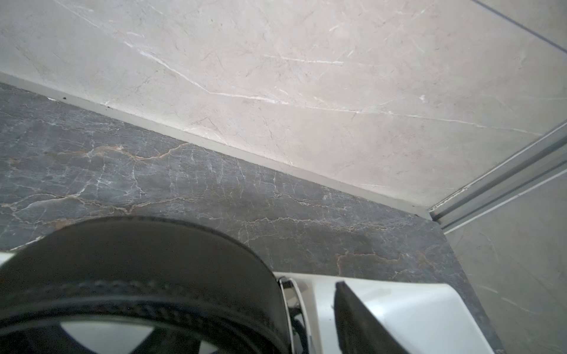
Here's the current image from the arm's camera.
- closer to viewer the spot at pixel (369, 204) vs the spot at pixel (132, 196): The spot at pixel (132, 196)
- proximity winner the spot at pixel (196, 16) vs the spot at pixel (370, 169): The spot at pixel (196, 16)
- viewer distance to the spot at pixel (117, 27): 8.8 inches
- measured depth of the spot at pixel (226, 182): 9.8 inches
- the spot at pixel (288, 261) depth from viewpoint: 8.3 inches
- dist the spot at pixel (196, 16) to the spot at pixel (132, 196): 7.4 inches
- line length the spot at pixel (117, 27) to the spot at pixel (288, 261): 12.1 inches
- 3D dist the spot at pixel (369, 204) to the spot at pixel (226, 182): 8.8 inches
